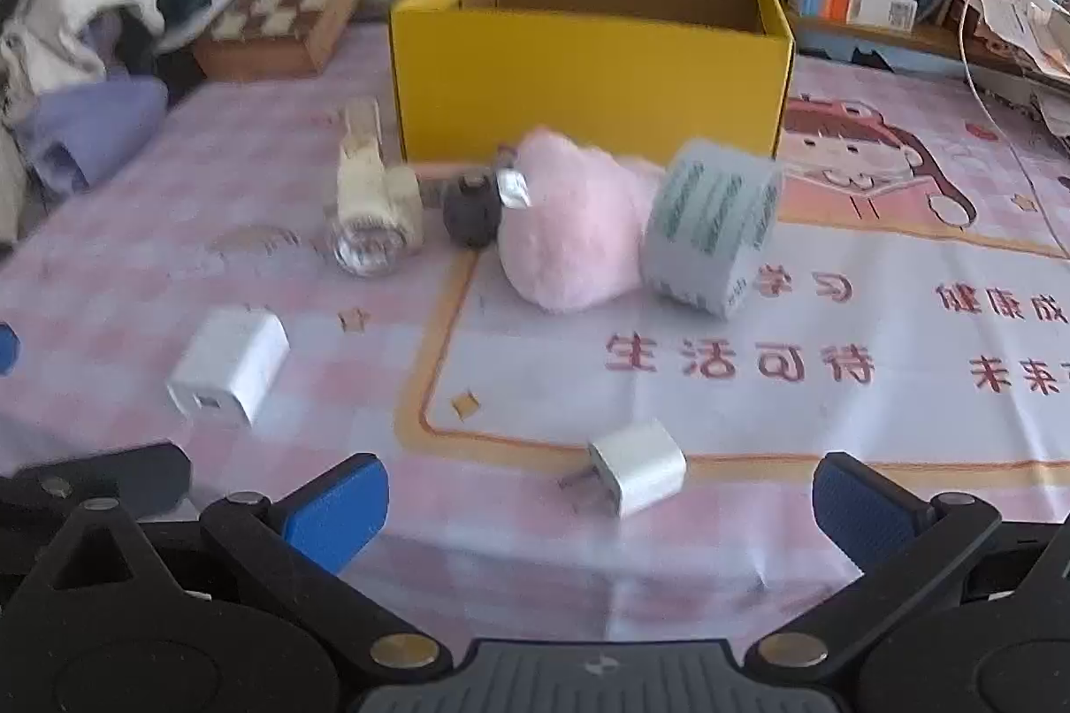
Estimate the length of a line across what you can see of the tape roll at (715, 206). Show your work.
True span ≈ 7.6 cm
Edges: (681, 302), (737, 151)
Apparent span = √((737 − 681)² + (302 − 151)²) = 161 px
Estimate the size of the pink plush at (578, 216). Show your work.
True span ≈ 7.9 cm
Edges: (556, 312), (594, 149)
Apparent span = √((594 − 556)² + (312 − 149)²) = 167 px
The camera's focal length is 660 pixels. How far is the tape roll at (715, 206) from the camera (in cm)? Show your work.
Distance from the camera = focal length × true span ÷ apparent span = 660 × 7.6 ÷ 161 = 31.2 cm
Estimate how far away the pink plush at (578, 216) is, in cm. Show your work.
Distance from the camera = focal length × true span ÷ apparent span = 660 × 7.9 ÷ 167 = 31.2 cm
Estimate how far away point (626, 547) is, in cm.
23.6
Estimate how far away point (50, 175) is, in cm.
41.4
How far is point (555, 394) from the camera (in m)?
0.29
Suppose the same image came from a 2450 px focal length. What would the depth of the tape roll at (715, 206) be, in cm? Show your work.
Distance from the camera = focal length × true span ÷ apparent span = 2450 × 7.6 ÷ 161 = 115.7 cm
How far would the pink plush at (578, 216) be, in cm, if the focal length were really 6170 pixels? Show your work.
Distance from the camera = focal length × true span ÷ apparent span = 6170 × 7.9 ÷ 167 = 291.9 cm
